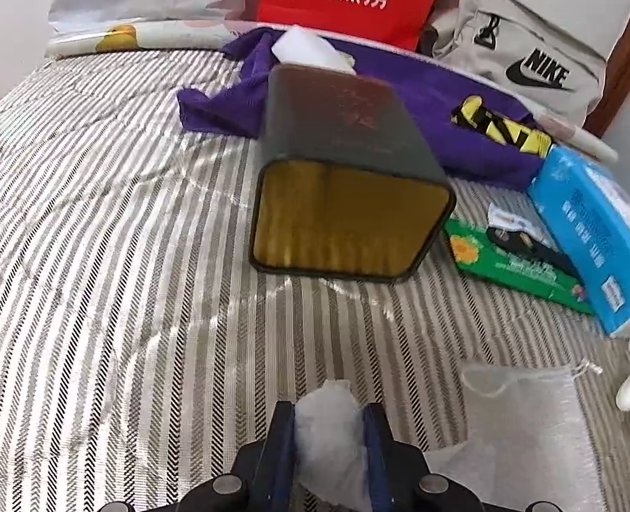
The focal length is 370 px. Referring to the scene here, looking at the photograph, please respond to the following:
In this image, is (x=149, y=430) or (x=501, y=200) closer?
(x=149, y=430)

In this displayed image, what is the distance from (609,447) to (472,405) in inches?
4.14

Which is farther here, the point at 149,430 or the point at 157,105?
the point at 157,105

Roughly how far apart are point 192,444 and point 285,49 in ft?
0.879

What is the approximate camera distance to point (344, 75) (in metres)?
0.207

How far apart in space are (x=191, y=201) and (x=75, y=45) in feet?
1.138

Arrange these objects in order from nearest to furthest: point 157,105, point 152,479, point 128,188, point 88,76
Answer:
1. point 152,479
2. point 128,188
3. point 157,105
4. point 88,76

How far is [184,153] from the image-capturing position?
0.750 ft

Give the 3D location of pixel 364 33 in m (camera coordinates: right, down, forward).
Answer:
(0.063, -0.313, 0.449)

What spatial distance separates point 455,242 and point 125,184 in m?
0.194

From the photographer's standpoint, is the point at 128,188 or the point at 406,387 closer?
the point at 406,387

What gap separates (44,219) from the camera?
169 mm

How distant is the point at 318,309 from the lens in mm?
163

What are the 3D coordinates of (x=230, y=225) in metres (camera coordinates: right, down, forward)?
(-0.044, -0.016, 0.189)

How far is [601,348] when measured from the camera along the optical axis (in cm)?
19.1

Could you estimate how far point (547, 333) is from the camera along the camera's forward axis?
0.187 m

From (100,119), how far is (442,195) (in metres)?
0.261

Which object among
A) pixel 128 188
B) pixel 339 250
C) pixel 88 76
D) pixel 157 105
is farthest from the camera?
pixel 88 76

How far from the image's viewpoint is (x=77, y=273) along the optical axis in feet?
0.492

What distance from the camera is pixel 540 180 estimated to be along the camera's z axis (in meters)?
0.279

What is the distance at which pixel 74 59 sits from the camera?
33.7 centimetres

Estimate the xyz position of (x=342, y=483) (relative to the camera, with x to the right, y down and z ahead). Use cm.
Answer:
(0.9, 7.3, 10.4)

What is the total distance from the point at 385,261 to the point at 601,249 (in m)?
0.175
